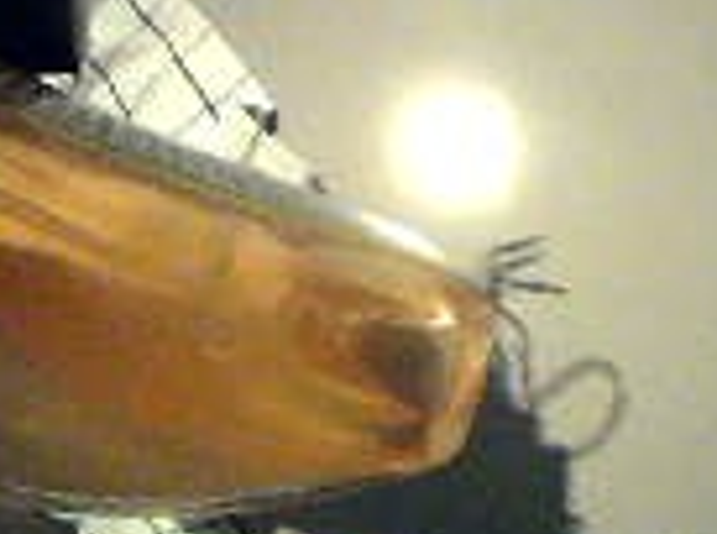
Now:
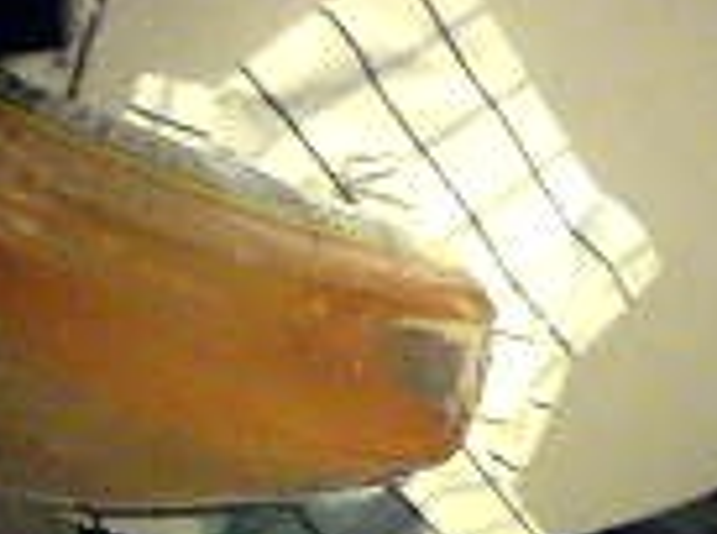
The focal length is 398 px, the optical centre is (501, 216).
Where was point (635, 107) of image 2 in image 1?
[353, 17]
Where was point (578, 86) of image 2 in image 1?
[278, 20]
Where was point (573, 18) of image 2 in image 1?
out of view
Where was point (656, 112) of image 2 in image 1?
[386, 15]
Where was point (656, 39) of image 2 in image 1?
out of view
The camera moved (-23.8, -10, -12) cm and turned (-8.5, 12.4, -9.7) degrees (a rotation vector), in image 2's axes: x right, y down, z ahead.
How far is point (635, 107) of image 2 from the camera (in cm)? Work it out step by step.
In image 1: (353, 17)
Lens distortion: too large to triangulate
Depth by eye ≈ 32.1 cm
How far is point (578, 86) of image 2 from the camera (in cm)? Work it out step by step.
In image 1: (278, 20)
Lens distortion: too large to triangulate
Depth by eye ≈ 30.2 cm
